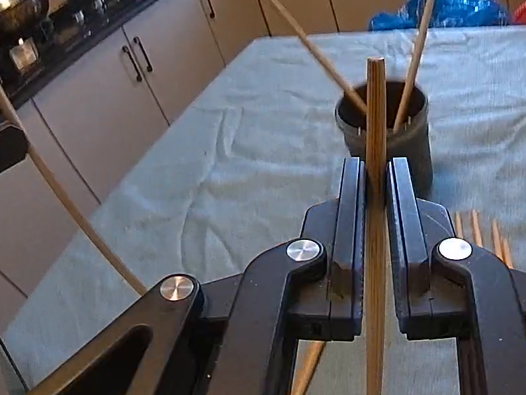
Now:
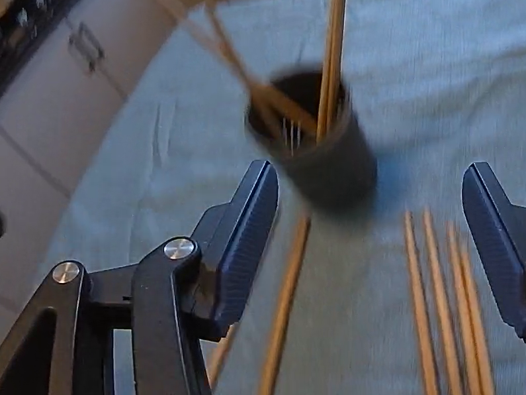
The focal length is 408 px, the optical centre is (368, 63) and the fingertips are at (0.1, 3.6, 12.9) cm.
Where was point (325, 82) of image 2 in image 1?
[406, 90]
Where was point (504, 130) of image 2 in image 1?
out of view
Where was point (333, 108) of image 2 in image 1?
[406, 116]
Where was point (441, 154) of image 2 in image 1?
[489, 168]
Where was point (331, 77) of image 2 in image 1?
[410, 89]
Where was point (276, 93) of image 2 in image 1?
[359, 98]
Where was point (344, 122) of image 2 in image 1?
[416, 127]
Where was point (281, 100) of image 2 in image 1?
[363, 104]
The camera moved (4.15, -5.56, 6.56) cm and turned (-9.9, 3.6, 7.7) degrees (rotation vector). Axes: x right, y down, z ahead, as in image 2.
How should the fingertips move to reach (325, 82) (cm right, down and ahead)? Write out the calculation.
Match in image 1: (406, 90)
Lens distortion: small
Without the rotation = (406, 90) rotated by (9.9, -3.6, -7.7) degrees = (379, 16)
Disparity in y = 16 - 82 = -66 px
Pixels from centre = 16 - 63 = -47 px
Depth = (focal length * move down - pixels from centre * move ahead) / disparity = (408 * (-5.56) - (-47) * 6.56) / (-66) = (-2268.48 - (-308.32)) / (-66) = -1960.16 / (-66) = 29.7 cm
Right of the camera = (x - centre x) * depth / focal length = (325 - 368) * 29.7 / 408 = -3.1 cm
Down from the camera = (y - centre y) * depth / focal length = (82 - 63) * 29.7 / 408 = 1.4 cm
From the fingertips = (right, down, depth) - fingertips = (-3.1, 1.4, 29.7) - (0.1, 3.6, 12.9) = (-3.2, -2.2, 16.8) cm
Is that point where the fingertips would close? no
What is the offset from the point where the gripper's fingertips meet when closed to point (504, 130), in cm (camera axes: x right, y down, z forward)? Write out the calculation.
Match in image 1: out of view, so can't triangulate
Estimated depth ~ 34.0 cm
Right of the camera ~ 11.9 cm
Down from the camera ~ 5.8 cm
From the fingertips = (right, down, depth) - fingertips = (11.9, 5.8, 34.0) - (0.1, 3.6, 12.9) = (11.8, 2.2, 21.1) cm
Is that point where the fingertips would close? no
